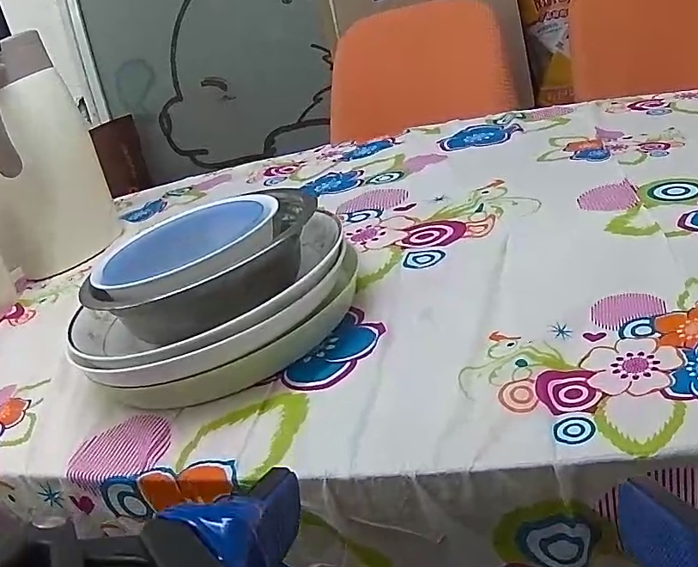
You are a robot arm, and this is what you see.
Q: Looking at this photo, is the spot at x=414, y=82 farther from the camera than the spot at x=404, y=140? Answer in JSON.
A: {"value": true}
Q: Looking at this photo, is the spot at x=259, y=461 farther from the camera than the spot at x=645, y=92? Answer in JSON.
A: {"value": false}
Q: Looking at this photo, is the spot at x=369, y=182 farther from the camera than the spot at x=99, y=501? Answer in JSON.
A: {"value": true}
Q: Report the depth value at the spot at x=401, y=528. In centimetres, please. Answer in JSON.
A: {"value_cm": 24.2}
